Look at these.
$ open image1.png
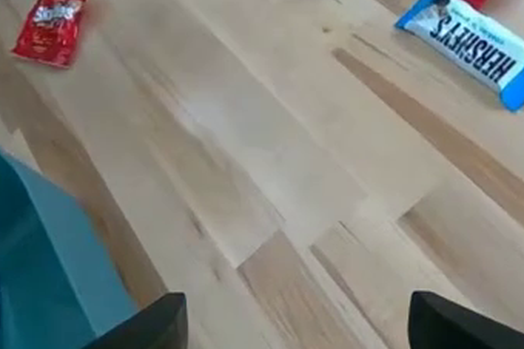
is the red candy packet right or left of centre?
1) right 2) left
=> 2) left
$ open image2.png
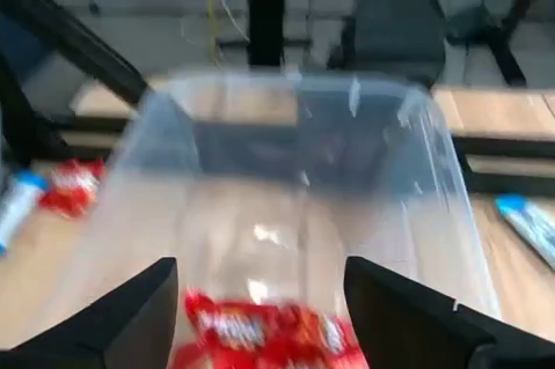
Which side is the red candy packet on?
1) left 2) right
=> 1) left
